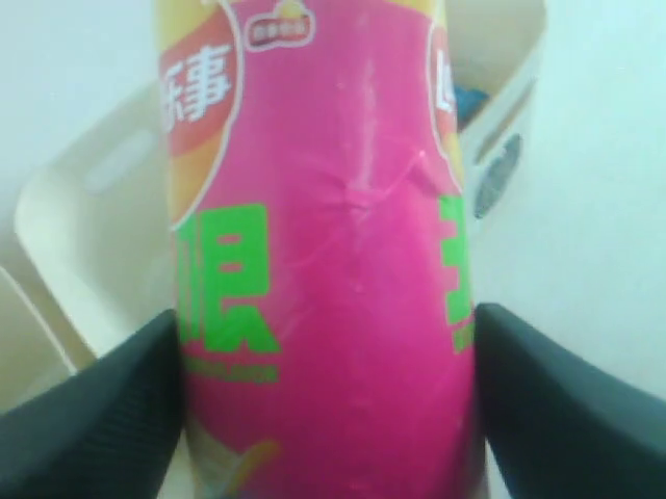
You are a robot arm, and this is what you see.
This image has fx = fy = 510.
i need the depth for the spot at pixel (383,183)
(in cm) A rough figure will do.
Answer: 9 cm
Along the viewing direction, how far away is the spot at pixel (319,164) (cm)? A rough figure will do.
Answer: 8 cm
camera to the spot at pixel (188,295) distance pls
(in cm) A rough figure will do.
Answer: 10 cm
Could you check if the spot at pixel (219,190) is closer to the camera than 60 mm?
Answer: no
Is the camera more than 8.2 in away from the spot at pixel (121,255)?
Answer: yes
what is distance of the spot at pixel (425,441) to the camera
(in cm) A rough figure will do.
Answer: 6 cm
